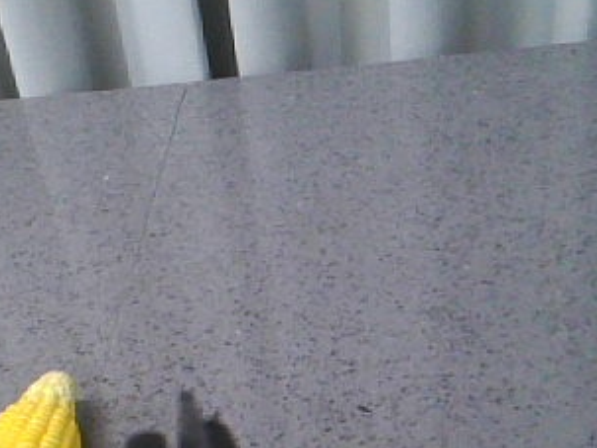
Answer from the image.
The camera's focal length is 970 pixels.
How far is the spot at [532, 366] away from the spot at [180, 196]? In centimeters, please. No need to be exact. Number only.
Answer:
24
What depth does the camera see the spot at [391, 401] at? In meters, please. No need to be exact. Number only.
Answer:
0.43
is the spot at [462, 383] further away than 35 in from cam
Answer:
Nope.
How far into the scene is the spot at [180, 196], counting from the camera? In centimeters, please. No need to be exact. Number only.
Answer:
59
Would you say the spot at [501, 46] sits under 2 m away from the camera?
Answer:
Yep.
